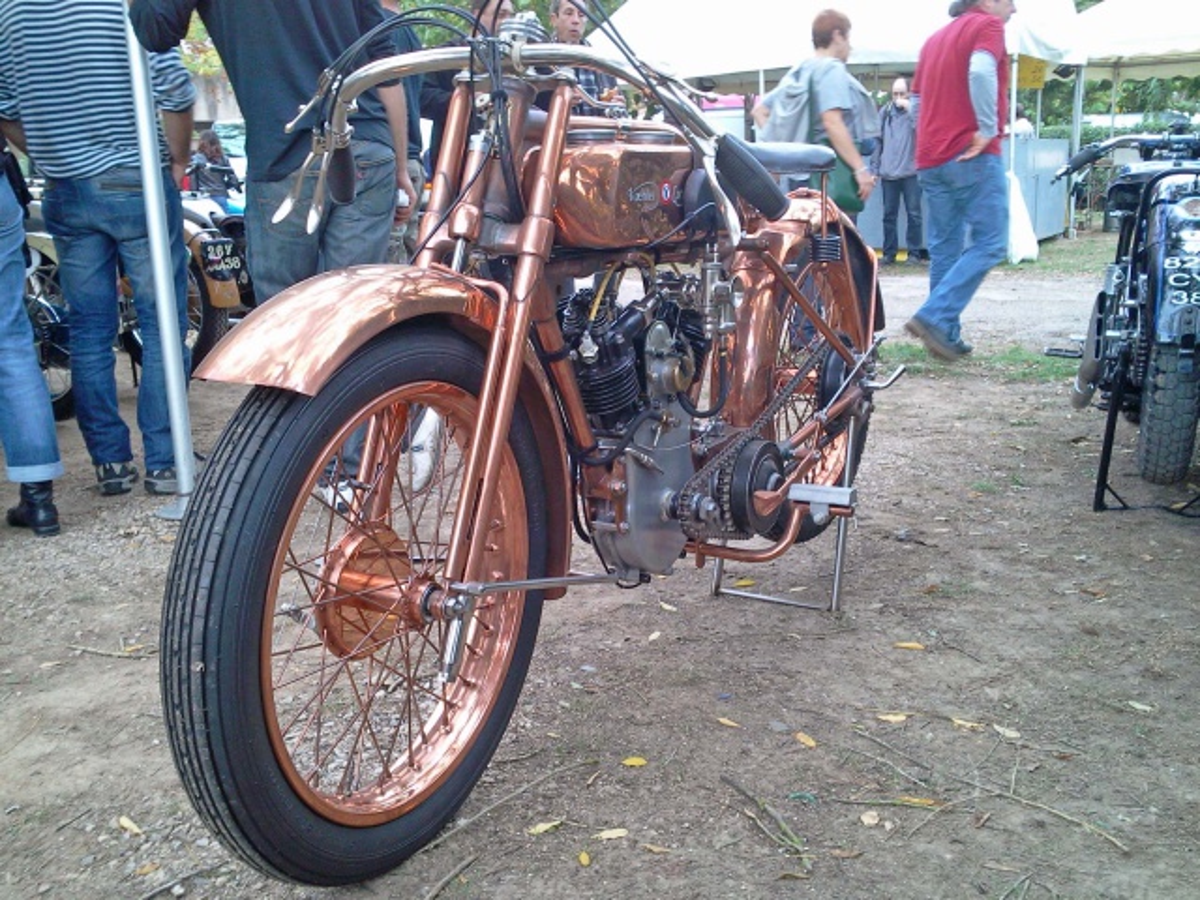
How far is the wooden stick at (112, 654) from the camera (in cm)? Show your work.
Edges: (68, 649), (157, 655)
Real span ≈ 24.8 cm
Span in pixels = √((157 - 68)² + (655 - 649)²) = 89 px
Focal length ≈ 1200 px
Distance = focal length × real span / span in pixels = 1200 × 24.8 / 89 = 334.4 cm
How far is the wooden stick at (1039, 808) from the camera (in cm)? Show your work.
Edges: (956, 778), (1129, 850)
Real span ≈ 38.5 cm
Span in pixels = √((1129 - 956)² + (850 - 778)²) = 187 px
Distance = focal length × real span / span in pixels = 1200 × 38.5 / 187 = 247.1 cm
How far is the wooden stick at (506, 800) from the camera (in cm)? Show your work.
Edges: (417, 852), (594, 758)
Real span ≈ 41.8 cm
Span in pixels = √((594 - 417)² + (852 - 758)²) = 200 px
Distance = focal length × real span / span in pixels = 1200 × 41.8 / 200 = 250.8 cm
